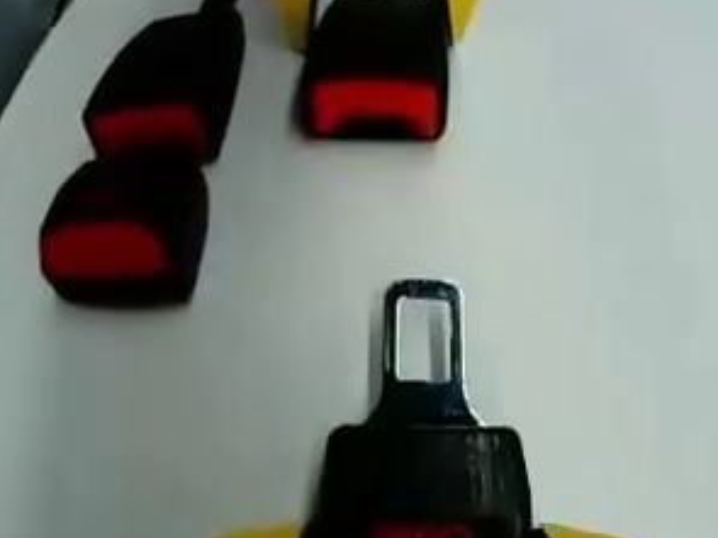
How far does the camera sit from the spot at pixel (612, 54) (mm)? 216
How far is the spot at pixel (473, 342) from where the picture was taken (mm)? 152
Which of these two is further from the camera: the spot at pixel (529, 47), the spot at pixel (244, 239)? spot at pixel (529, 47)
